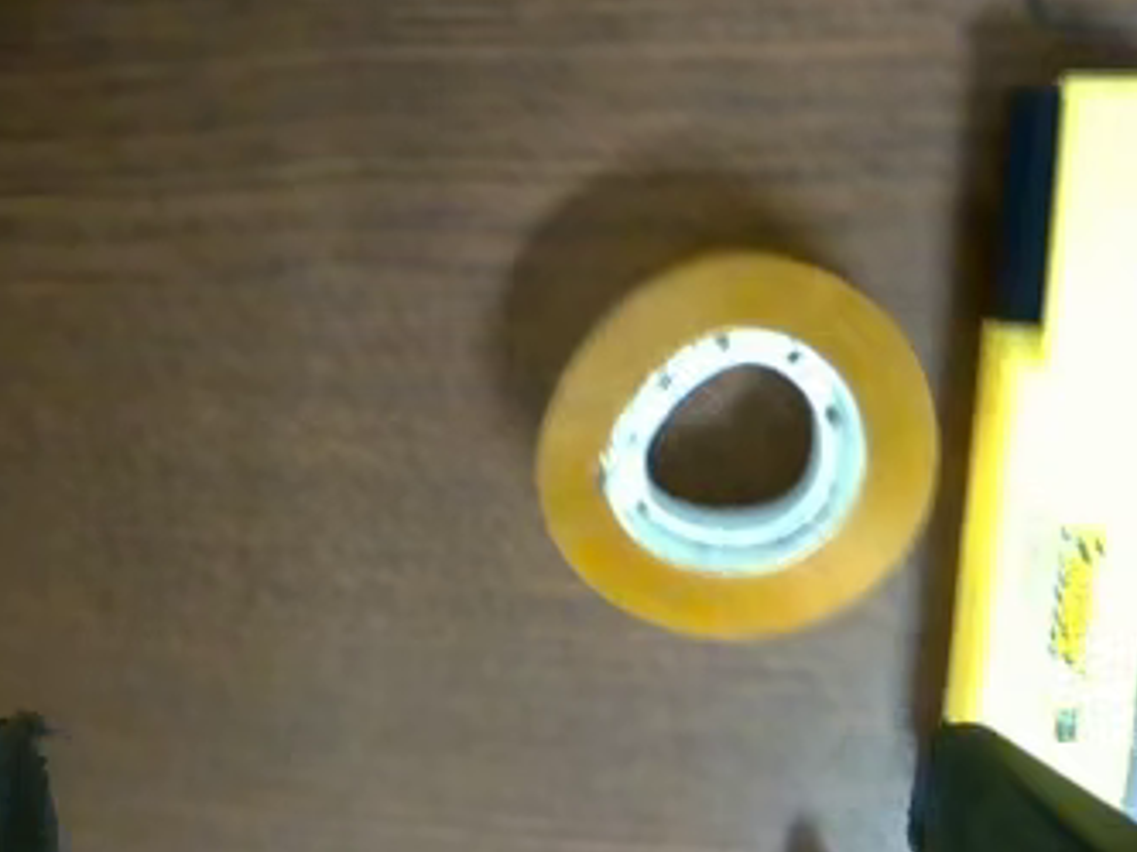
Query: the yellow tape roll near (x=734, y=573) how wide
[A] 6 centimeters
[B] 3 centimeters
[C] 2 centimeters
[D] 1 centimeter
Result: A
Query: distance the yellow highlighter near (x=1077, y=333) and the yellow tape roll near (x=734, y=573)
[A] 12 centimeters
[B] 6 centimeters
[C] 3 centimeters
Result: B
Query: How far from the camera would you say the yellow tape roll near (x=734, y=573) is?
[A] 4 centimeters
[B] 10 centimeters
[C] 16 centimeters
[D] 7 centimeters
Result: C
